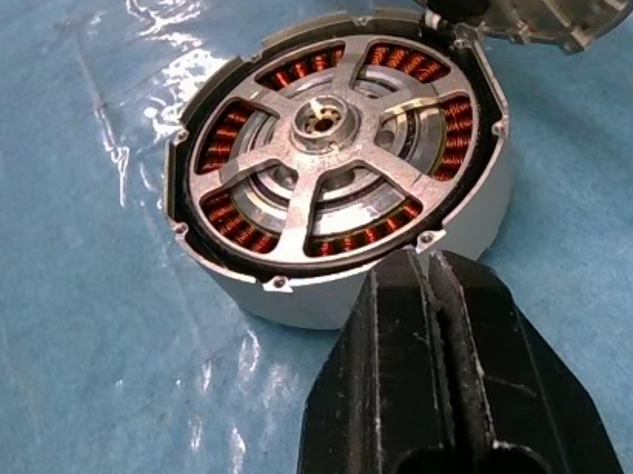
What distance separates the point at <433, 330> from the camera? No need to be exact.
75mm
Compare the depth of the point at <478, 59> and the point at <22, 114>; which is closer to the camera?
the point at <478, 59>
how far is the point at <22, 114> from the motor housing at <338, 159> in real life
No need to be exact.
164mm
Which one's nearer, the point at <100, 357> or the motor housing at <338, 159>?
the motor housing at <338, 159>
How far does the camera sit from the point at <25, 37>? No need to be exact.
284mm
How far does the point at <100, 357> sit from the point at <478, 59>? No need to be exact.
133mm
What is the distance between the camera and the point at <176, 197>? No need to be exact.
162mm
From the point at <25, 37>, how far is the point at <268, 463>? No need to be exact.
234mm
